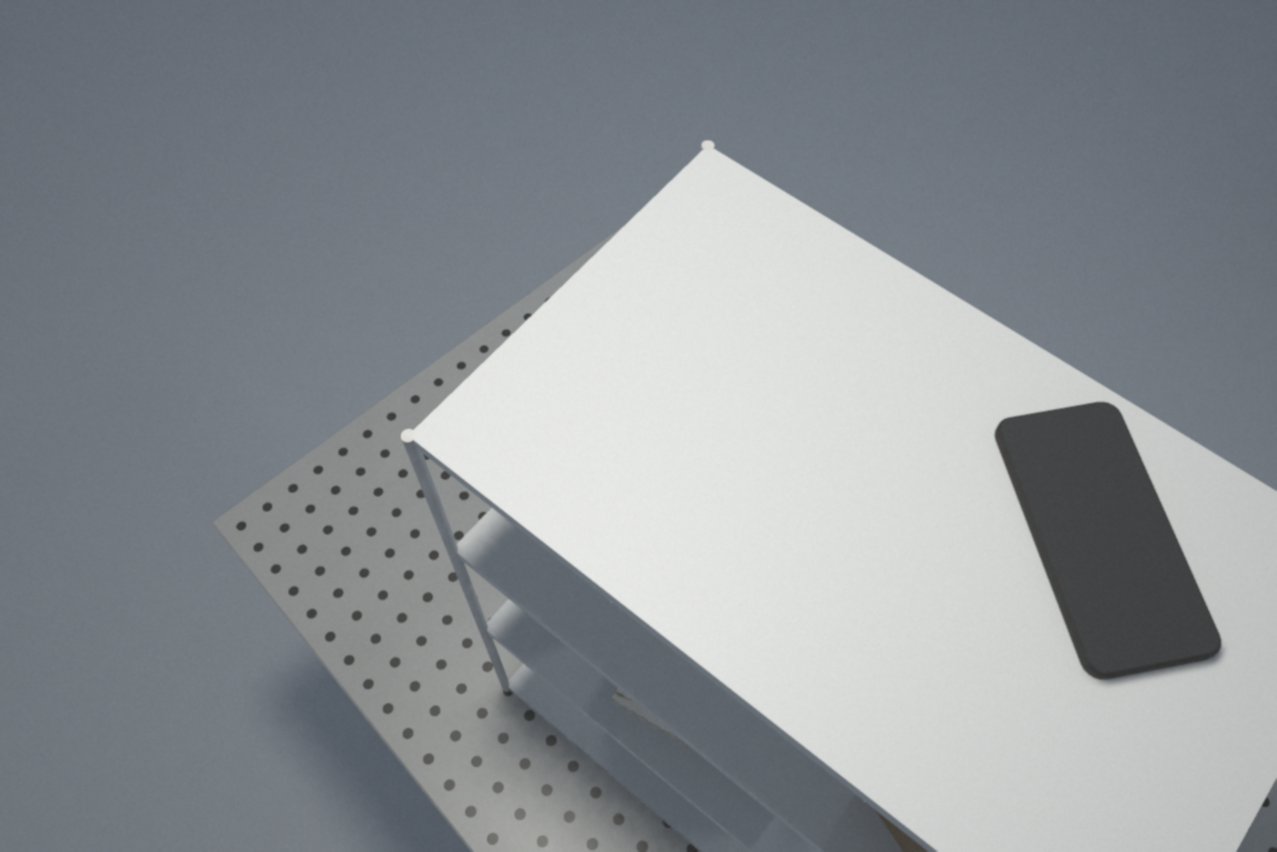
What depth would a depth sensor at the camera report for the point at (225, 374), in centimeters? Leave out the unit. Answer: 230.9
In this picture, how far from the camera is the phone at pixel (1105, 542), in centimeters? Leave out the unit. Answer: 61.1
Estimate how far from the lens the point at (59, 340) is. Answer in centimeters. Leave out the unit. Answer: 235.0
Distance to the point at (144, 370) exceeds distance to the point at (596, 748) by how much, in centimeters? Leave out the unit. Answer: 125.1
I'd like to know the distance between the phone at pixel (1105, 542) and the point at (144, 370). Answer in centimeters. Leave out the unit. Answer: 211.0
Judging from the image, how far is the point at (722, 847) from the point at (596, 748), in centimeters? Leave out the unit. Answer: 14.2
